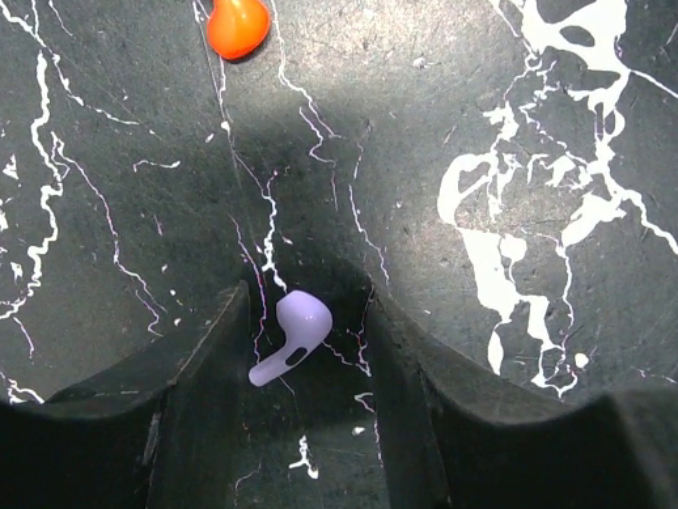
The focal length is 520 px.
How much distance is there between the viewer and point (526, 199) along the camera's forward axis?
0.148m

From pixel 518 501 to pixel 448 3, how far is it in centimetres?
12.2

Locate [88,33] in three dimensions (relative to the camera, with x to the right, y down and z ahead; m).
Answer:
(-0.066, -0.058, 0.128)

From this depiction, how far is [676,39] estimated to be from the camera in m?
0.138

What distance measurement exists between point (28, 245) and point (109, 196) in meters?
0.028

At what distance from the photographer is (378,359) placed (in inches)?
4.64

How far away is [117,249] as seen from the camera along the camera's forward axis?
0.473 feet

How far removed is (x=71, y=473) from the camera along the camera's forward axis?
0.048 m

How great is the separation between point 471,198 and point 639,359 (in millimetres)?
75

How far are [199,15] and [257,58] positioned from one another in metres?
0.018

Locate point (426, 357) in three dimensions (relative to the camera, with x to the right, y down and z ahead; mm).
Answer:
(16, 19, 94)

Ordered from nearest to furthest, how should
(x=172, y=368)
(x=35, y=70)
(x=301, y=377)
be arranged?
(x=172, y=368)
(x=35, y=70)
(x=301, y=377)

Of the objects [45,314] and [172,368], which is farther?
[45,314]

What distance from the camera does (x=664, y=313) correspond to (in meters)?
0.160

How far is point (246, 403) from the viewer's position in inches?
6.28

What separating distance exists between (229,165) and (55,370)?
84mm

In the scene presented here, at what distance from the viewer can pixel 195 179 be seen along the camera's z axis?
0.460 feet

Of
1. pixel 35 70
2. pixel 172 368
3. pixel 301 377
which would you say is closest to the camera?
pixel 172 368

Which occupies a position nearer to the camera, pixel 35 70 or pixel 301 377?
pixel 35 70

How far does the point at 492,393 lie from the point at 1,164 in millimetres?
138

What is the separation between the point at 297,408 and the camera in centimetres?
16.1

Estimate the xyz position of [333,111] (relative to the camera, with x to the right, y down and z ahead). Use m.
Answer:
(-0.002, -0.039, 0.138)

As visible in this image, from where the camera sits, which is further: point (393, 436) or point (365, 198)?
point (365, 198)
